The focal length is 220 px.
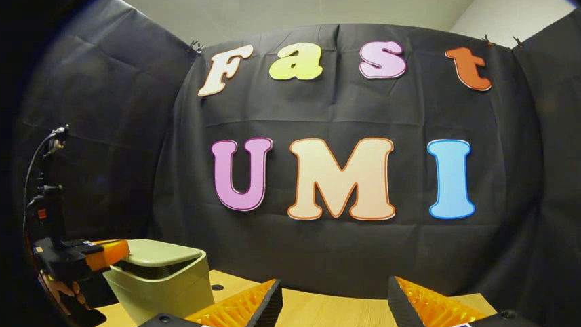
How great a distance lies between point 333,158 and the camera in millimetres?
718

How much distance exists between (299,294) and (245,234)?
334 millimetres

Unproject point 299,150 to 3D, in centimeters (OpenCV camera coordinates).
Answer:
(3.3, -5.0, 76.1)

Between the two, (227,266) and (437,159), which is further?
(227,266)

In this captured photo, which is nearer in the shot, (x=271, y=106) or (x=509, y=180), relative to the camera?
(x=509, y=180)

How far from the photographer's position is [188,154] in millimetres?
963

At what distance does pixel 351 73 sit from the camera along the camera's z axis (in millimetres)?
783

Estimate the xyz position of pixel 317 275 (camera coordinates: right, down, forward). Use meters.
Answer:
(0.079, 0.447, 0.667)

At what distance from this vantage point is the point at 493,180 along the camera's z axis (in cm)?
48.1

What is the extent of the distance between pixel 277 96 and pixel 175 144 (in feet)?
1.982

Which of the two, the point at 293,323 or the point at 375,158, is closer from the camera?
the point at 293,323

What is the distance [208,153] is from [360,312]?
0.913 meters

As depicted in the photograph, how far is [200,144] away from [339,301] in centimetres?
93.1

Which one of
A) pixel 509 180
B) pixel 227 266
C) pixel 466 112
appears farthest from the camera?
pixel 227 266

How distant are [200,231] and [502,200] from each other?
121.7cm

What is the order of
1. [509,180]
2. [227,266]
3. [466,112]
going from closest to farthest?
[509,180] < [466,112] < [227,266]

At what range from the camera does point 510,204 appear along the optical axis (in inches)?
17.01

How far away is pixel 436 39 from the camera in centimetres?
68.6

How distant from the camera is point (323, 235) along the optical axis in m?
0.680

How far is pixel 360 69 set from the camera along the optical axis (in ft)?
2.543

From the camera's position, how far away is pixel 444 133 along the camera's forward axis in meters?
0.593

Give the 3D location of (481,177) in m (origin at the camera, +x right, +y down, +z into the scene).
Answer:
(0.622, 0.036, 0.506)

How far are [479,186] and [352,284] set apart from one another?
1.943ft
